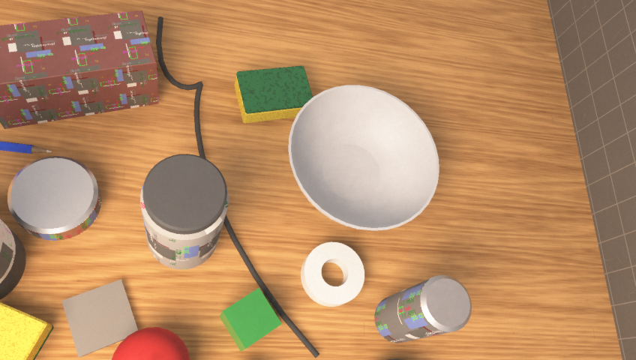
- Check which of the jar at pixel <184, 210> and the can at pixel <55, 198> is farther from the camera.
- The can.
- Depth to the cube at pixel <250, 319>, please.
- ~0.529 metres.
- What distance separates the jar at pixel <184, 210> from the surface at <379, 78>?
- ~0.389 metres.
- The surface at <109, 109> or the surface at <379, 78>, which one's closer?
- The surface at <109, 109>.
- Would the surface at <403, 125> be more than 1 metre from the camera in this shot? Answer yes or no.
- No.
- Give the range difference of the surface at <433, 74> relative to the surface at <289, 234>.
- ~0.142 metres.
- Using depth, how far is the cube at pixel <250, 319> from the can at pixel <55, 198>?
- ~0.234 metres.
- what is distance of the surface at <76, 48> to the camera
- ~0.539 metres.
